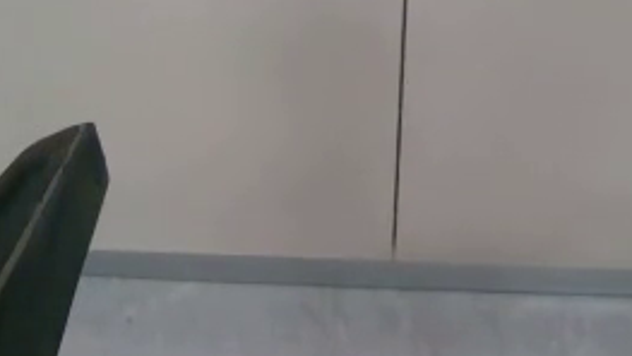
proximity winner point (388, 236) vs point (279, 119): point (279, 119)
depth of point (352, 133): 73.0 cm
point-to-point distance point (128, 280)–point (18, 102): 33.5 cm
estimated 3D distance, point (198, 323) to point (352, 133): 35.1 cm
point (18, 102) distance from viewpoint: 72.1 cm
